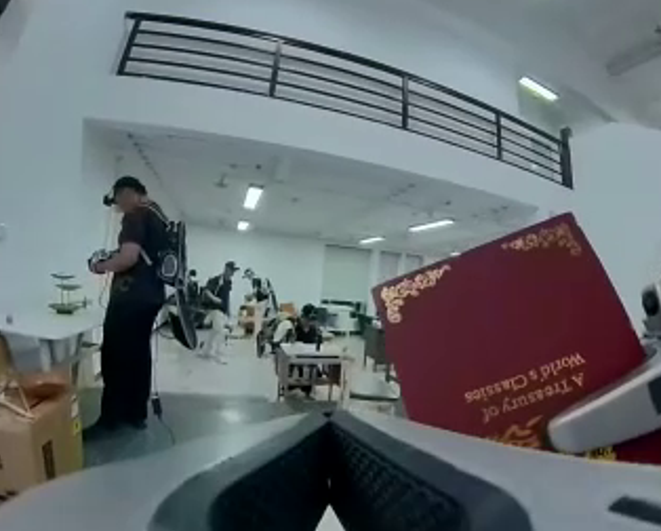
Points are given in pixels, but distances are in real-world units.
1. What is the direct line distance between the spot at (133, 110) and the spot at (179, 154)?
Close to 1.35m.
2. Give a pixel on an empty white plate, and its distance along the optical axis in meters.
I can't find the empty white plate in this picture.
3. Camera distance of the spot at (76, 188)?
Its depth is about 2.38m.
